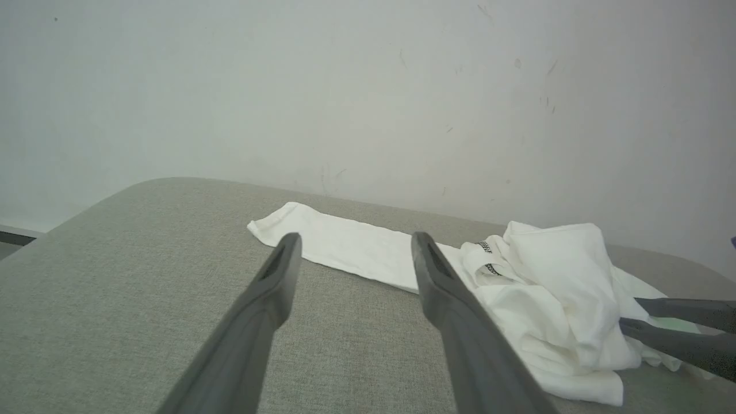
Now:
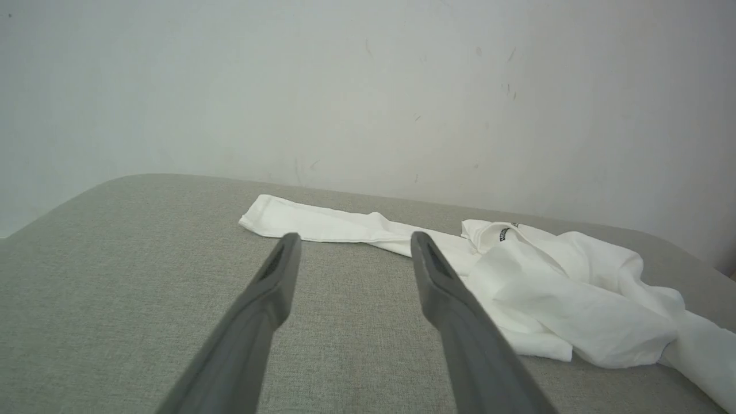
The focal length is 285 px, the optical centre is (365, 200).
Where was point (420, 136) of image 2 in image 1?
[450, 148]
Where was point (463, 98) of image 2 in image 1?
[498, 111]
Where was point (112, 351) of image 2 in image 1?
[136, 368]
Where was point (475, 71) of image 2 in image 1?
[513, 83]
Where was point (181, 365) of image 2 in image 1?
hidden
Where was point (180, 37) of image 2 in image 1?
[216, 44]
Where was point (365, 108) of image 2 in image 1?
[396, 118]
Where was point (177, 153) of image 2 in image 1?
[207, 157]
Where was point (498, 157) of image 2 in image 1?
[532, 173]
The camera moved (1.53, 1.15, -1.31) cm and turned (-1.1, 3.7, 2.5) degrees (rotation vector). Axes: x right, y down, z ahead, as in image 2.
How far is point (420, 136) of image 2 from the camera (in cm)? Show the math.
Same point in image 1: (450, 148)
Lens distortion: small
Corrected for the turn = (450, 148) rotated by (1.1, -3.7, -2.5) degrees = (428, 140)
Parallax in x = 428 - 420 = 8 px, too small to triangulate
Depth ≈ 58.2 cm
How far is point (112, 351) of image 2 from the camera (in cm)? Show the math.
Same point in image 1: (136, 368)
Lens distortion: too large to triangulate
Depth ≈ 18.8 cm
